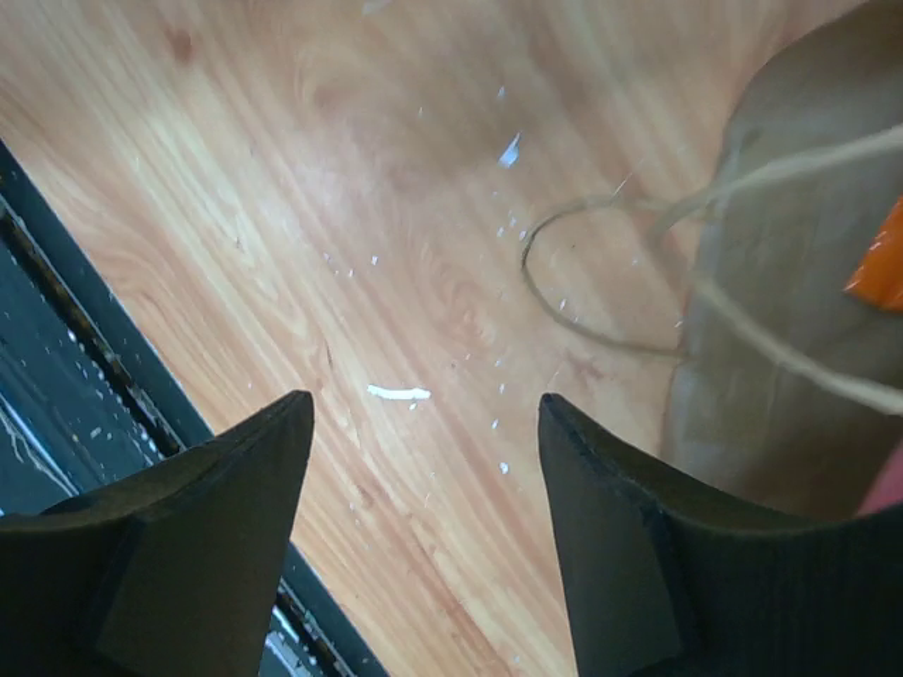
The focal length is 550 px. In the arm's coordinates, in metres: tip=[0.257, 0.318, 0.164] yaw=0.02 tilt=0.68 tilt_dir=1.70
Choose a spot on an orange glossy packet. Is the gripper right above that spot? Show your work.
Orange glossy packet: pixel (876, 282)
Spot straight below the gripper: (458, 320)
Error right in the image ≈ 0.195 m
Error up in the image ≈ 0.024 m
Image right, in the arm's axes = (cos(yaw), sin(yaw)) = (cos(0.02), sin(0.02)) = (1.000, 0.020)
Image up, in the arm's axes = (-sin(yaw), cos(yaw)) = (-0.020, 1.000)
Move = error right · image right + error up · image up = 0.195 · (1.000, 0.020) + 0.024 · (-0.020, 1.000) = (0.195, 0.028) m
Target = tip + move = (0.257, 0.318) + (0.195, 0.028) = (0.452, 0.346) m
Length of the move = √(0.195² + 0.028²) = 0.197 m
Lined up (within 0.02 m)? 0.197 ≥ 0.02, so no
